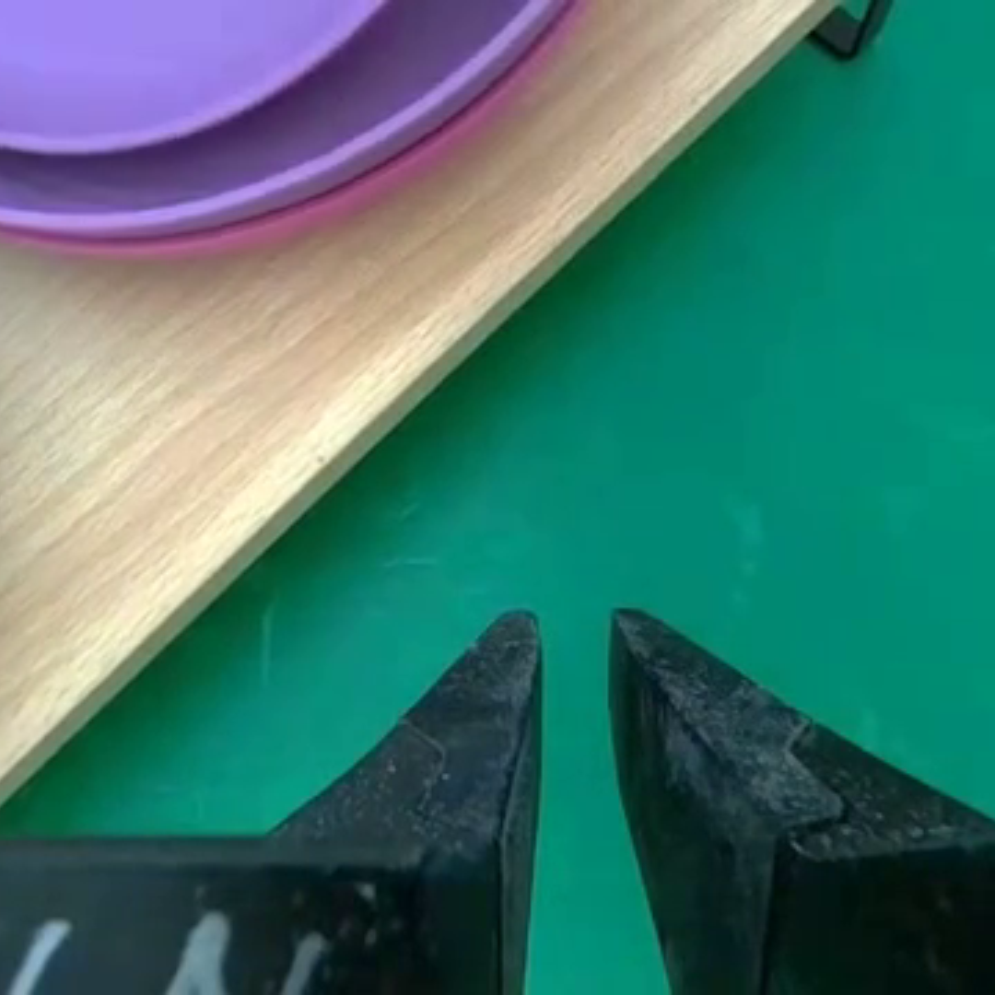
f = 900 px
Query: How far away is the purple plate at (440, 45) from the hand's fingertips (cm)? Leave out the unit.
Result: 10.7
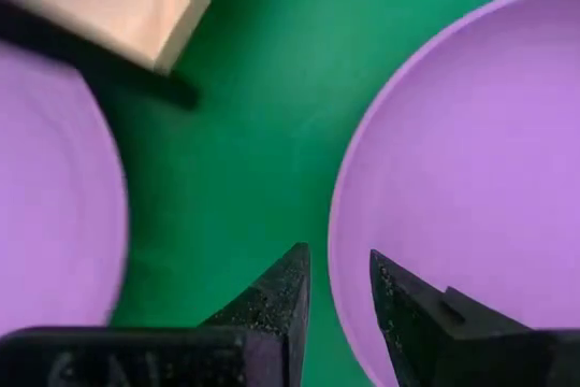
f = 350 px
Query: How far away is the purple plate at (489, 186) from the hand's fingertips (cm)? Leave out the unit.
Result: 8.3
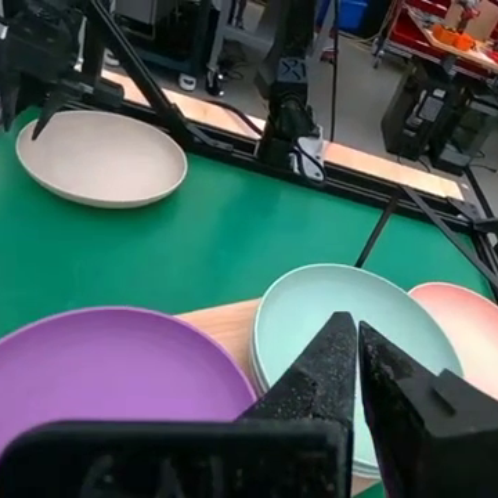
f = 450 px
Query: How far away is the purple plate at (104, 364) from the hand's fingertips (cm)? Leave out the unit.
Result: 26.7
